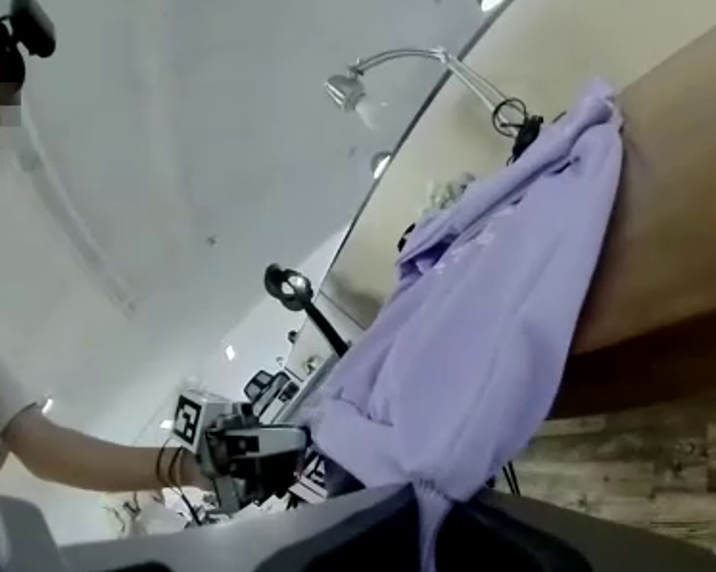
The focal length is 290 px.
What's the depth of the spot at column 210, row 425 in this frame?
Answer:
33.0 centimetres
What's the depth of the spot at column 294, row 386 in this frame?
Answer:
177.8 centimetres
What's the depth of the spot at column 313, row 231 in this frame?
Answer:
530.9 centimetres
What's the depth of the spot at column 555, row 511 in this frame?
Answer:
5.3 centimetres
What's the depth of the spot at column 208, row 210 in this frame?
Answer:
386.5 centimetres
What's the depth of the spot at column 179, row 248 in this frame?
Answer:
380.9 centimetres
